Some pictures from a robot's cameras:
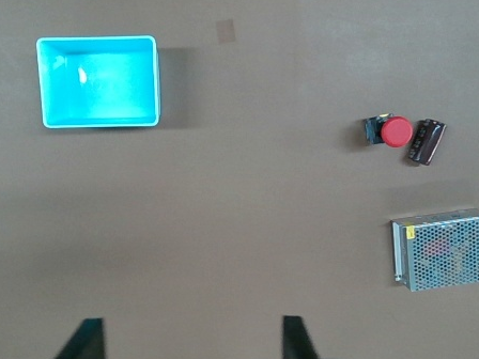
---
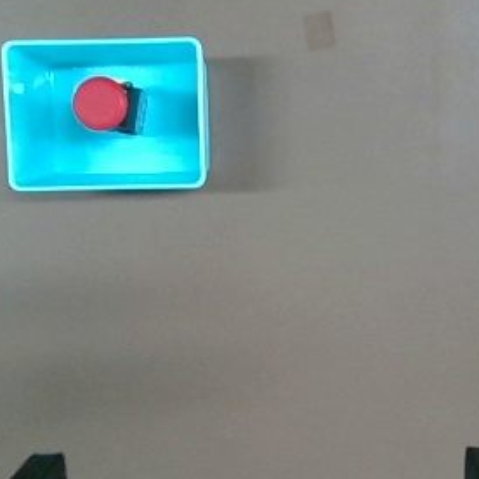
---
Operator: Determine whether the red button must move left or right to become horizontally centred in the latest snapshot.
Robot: right
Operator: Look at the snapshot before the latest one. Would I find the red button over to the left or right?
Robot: right
